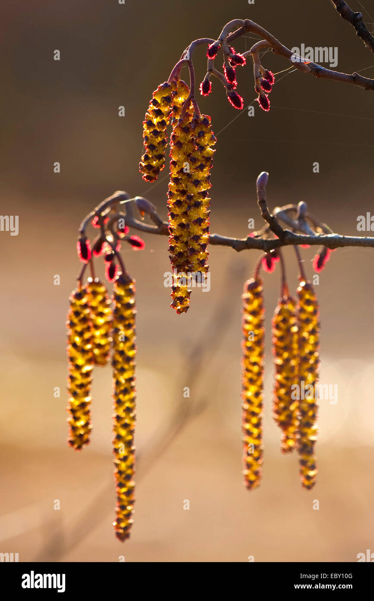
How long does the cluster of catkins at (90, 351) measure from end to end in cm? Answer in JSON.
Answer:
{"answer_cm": 8.5}
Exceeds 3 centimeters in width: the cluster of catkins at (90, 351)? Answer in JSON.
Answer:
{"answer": false}
